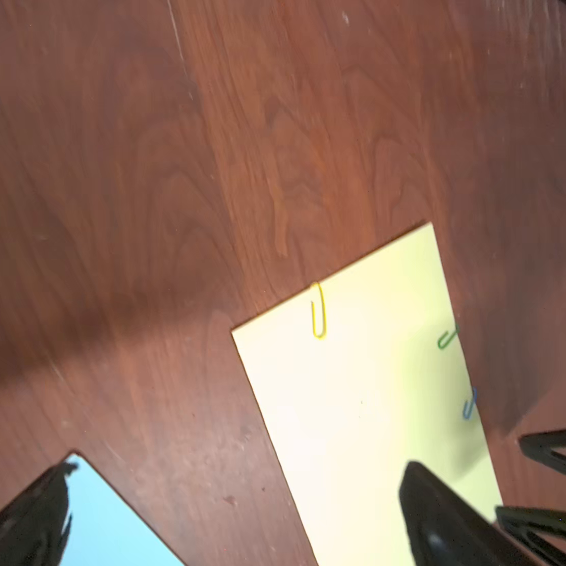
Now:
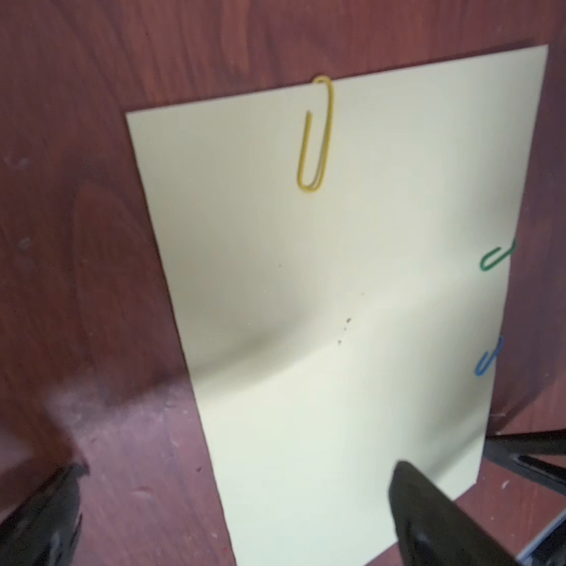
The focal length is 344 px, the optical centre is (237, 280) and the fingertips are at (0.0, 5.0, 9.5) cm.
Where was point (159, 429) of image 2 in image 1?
[242, 454]
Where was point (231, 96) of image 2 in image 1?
[273, 308]
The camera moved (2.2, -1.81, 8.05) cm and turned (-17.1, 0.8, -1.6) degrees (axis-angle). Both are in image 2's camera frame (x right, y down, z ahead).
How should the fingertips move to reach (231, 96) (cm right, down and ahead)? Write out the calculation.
Same point in image 1: (273, 308)
Lens distortion: small, but non-square pixels can throw off triangulation
Depth ~ 8.6 cm
Right of the camera ~ -0.2 cm
Down from the camera ~ -4.3 cm
Offset = (right, down, depth) - fingertips = (-0.2, -4.3, 8.6) - (0.0, 5.0, 9.5) = (-0.2, -9.3, -0.9) cm
Between the fingers? no
